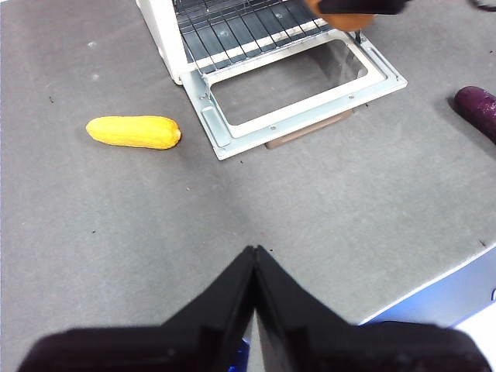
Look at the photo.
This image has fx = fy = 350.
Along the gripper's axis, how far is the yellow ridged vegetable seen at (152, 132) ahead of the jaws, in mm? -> The yellow ridged vegetable seen at (152, 132) is 378 mm ahead.
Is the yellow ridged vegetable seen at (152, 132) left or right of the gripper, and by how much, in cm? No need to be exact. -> 14 cm to the left or so.
